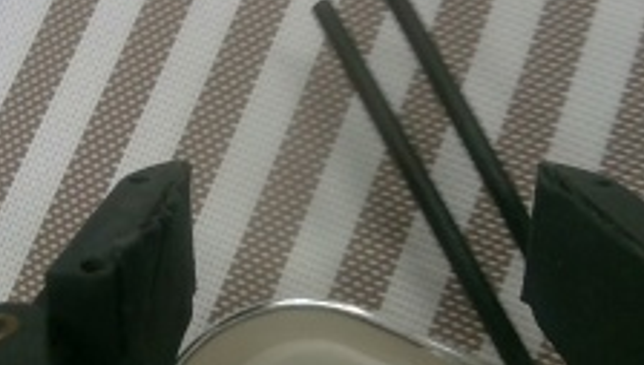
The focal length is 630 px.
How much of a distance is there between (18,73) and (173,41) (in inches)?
1.56

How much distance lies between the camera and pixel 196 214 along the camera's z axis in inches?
5.62

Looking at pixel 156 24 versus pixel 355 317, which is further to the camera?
pixel 156 24

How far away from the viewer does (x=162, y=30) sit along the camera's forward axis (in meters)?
0.15

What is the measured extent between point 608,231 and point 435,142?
0.218ft

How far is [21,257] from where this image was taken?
0.471ft

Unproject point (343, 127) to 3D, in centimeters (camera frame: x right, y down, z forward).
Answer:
(0.5, -1.3, 14.4)

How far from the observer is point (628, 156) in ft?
0.46

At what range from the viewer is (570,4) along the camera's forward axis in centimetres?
14.6

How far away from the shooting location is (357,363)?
0.439 feet

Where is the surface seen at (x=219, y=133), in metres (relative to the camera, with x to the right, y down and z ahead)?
(-0.024, -0.011, 0.146)

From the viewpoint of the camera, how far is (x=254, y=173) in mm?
144

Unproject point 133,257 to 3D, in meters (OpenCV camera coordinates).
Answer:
(-0.022, 0.009, 0.072)

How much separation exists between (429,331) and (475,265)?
0.02 metres

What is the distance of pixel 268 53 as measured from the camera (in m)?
0.15

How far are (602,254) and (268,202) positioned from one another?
79mm

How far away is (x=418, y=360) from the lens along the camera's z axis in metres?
0.13

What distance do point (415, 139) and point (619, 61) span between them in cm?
5.0
